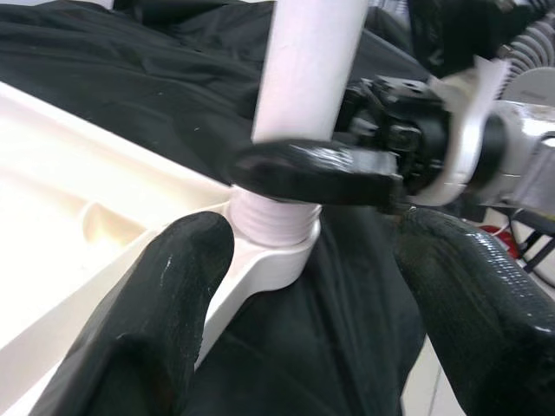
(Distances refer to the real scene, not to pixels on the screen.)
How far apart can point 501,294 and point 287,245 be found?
0.13 metres

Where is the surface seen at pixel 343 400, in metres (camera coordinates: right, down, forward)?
(0.029, 0.090, 0.162)

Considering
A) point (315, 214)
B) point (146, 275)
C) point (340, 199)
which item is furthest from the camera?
point (315, 214)

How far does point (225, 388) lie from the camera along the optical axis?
0.15m

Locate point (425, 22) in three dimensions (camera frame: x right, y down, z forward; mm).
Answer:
(59, -76, 145)

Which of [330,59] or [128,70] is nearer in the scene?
[330,59]

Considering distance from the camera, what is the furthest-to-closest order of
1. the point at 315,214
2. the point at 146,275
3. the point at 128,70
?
the point at 128,70 → the point at 315,214 → the point at 146,275

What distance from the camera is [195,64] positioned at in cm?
45.8

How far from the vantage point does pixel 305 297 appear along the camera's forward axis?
0.20 meters

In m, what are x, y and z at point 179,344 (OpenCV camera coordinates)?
(-0.019, 0.025, 0.064)

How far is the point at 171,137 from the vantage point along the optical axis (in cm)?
31.1

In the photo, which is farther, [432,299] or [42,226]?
[42,226]

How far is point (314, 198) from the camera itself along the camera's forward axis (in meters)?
0.14

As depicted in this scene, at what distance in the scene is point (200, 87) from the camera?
0.41 metres

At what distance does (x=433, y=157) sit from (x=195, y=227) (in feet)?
0.42

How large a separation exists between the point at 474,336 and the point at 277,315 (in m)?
0.14

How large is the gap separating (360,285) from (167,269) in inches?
6.77

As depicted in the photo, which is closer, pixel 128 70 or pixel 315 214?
pixel 315 214

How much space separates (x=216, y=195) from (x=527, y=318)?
0.590 ft

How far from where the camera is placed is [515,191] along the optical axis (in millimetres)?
184

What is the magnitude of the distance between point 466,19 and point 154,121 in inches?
10.48

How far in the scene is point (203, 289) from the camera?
0.264 feet

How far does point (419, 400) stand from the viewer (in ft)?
0.58
